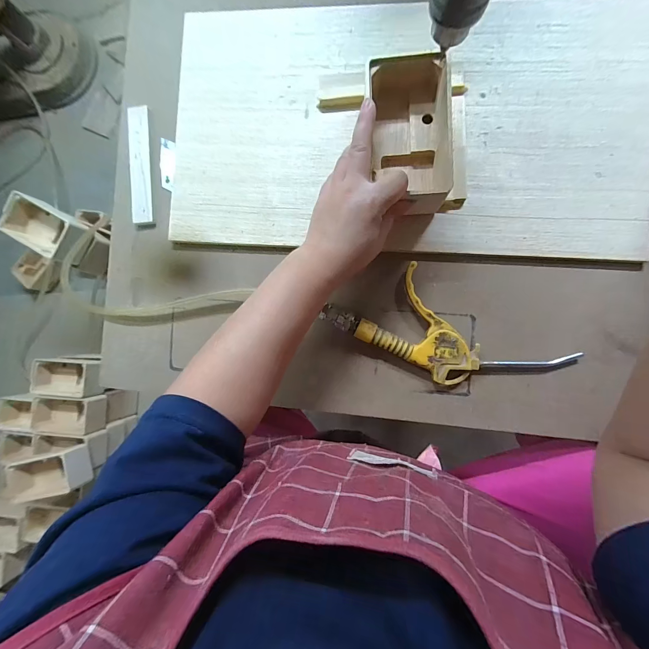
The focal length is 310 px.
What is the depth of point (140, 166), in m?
0.359
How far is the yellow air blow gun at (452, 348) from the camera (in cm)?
31.8
